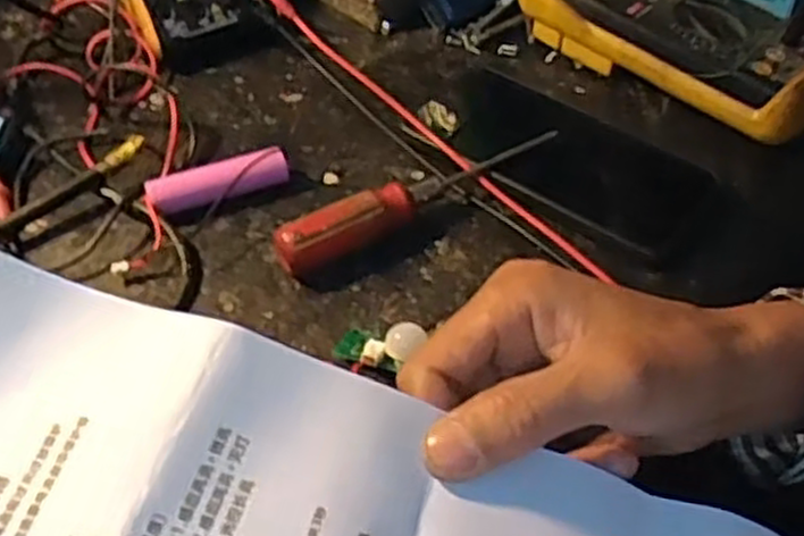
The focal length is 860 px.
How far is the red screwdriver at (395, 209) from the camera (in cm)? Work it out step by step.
Edges: (277, 256), (557, 134)
Actual span across the view ≈ 14.9 cm
Span in pixels = √((557 − 277)² + (256 − 134)²) = 305 px
Distance from the camera = focal length × actual span / span in pixels = 860 × 14.9 / 305 = 42.0 cm
